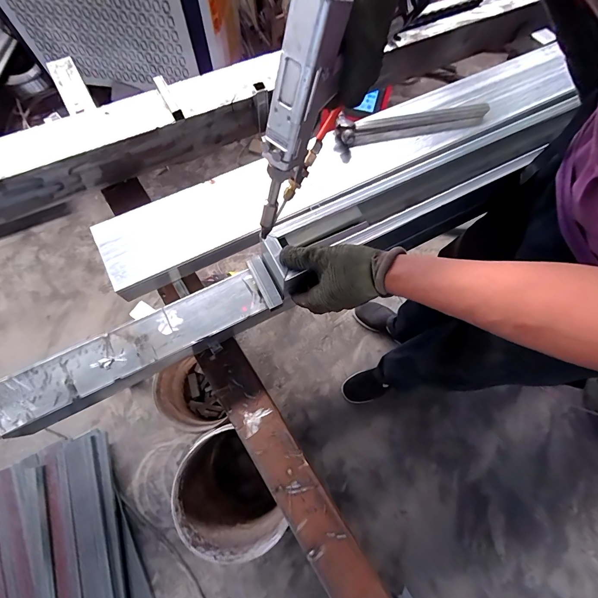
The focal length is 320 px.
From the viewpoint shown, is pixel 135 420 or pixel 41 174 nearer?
pixel 41 174

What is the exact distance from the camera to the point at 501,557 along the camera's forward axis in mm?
1074

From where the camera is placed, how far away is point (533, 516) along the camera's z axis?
1.102 meters

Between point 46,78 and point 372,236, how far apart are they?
1935 millimetres

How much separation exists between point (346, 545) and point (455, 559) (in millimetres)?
850

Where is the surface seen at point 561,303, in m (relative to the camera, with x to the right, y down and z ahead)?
(0.228, 0.004, 0.282)

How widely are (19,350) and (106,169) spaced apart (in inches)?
38.92

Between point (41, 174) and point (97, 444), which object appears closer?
point (41, 174)

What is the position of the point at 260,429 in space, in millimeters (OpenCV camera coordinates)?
(-68, 232, 572)

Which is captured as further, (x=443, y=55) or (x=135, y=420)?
(x=135, y=420)

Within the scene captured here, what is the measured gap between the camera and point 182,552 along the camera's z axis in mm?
1052

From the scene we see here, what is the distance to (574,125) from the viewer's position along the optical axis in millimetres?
438

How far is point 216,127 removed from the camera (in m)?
0.692

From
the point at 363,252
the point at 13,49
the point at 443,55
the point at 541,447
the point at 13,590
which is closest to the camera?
the point at 363,252

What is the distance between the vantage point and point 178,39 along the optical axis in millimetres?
1264

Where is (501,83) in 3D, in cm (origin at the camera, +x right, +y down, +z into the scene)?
(47.2, -50.4, 75.5)

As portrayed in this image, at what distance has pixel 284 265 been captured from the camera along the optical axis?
1.477 ft

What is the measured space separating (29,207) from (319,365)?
96.8 centimetres

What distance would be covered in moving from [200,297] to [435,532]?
3.781 feet

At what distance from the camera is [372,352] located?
125.5cm

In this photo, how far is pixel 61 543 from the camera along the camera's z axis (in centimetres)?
100.3

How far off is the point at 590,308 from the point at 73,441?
133.8cm

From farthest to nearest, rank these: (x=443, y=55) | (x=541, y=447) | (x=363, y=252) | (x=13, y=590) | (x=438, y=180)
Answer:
(x=541, y=447) → (x=13, y=590) → (x=443, y=55) → (x=438, y=180) → (x=363, y=252)
